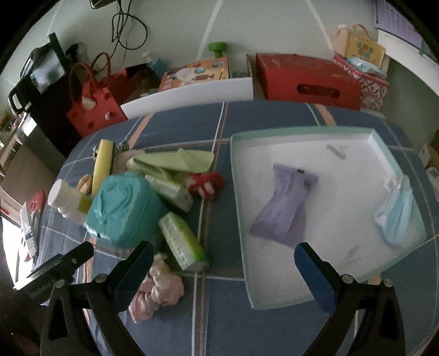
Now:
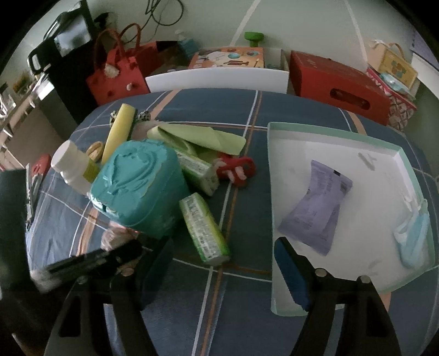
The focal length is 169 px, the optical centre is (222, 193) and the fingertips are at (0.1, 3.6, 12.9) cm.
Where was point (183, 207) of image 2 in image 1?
[161, 226]
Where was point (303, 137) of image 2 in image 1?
[267, 142]
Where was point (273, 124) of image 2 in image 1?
[235, 135]
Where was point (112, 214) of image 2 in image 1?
[106, 239]
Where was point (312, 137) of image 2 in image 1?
[278, 139]
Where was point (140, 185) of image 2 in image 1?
[123, 213]
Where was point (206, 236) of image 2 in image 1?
[182, 247]
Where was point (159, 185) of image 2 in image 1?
[138, 211]
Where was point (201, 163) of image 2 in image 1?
[172, 185]
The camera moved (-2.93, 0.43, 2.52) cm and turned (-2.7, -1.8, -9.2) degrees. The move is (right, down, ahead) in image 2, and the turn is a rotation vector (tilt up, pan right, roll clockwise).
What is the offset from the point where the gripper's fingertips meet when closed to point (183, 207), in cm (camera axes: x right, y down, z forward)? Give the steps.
Same point in image 1: (161, 226)
Lens distortion: too large to triangulate
Depth by eye ≈ 15.0 cm
Right of the camera = (x − centre x) × depth ÷ focal length = (183 − 222) × 15.0 ÷ 169 = -3.5 cm
Down from the camera = (y − centre y) × depth ÷ focal length = (207 − 193) × 15.0 ÷ 169 = 1.2 cm
From the fingertips = (right, down, depth) − fingertips = (-3.5, 1.2, 15.0) − (0.1, 3.6, 12.9) = (-3.6, -2.4, 2.1) cm
Is that point where the fingertips would close? no
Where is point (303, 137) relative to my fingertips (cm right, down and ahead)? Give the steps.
Same point in image 1: (267, 142)
Lens distortion: too large to triangulate
Depth by eye ≈ 22.8 cm
Right of the camera ≈ 12.5 cm
Down from the camera ≈ -8.6 cm
From the fingertips = (right, down, depth) − fingertips = (12.5, -8.6, 22.8) − (0.1, 3.6, 12.9) = (12.4, -12.2, 9.9) cm
Is that point where the fingertips would close? no
